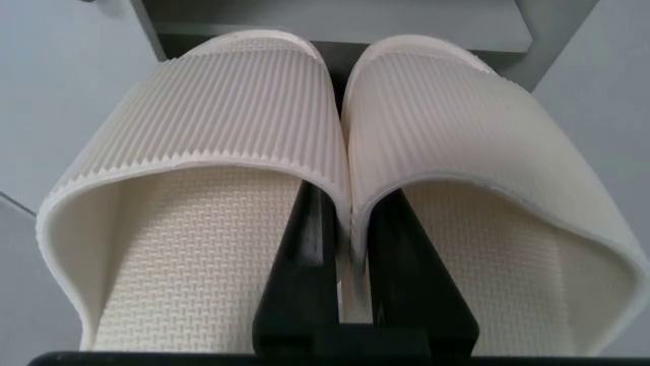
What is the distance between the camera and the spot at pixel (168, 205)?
220 mm.
